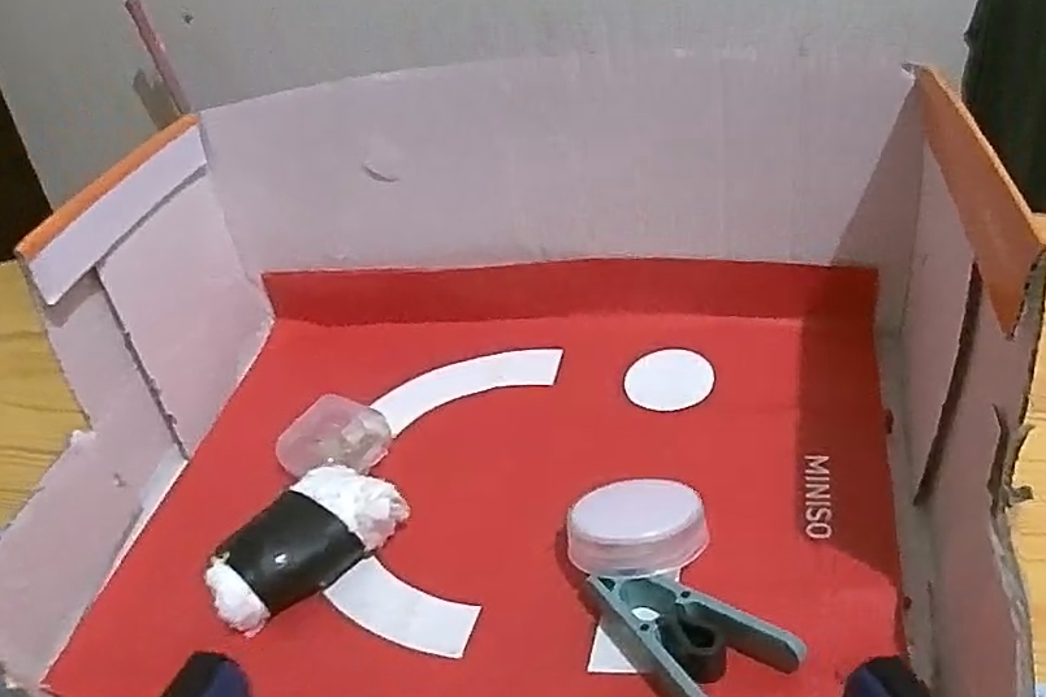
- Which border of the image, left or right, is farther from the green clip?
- left
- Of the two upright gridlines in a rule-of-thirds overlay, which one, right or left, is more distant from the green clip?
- left
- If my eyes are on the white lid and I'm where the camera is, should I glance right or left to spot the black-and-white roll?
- left
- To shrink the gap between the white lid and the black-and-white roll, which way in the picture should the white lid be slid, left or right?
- left
